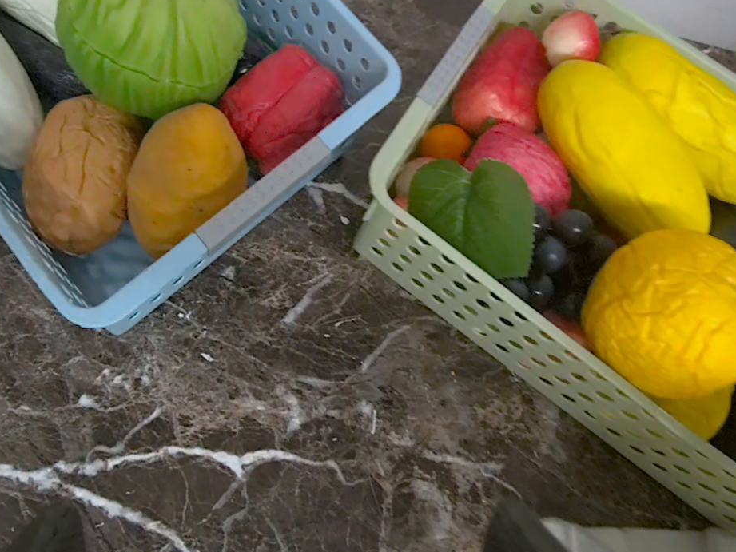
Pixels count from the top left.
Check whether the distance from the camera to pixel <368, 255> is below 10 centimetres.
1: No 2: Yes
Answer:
1: No
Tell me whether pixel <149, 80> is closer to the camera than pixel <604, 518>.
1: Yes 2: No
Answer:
1: Yes
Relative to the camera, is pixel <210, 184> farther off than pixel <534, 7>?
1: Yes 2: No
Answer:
2: No
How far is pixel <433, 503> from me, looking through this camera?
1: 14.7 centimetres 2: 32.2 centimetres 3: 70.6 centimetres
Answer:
2: 32.2 centimetres
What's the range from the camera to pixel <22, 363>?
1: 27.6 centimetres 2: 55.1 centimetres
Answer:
1: 27.6 centimetres
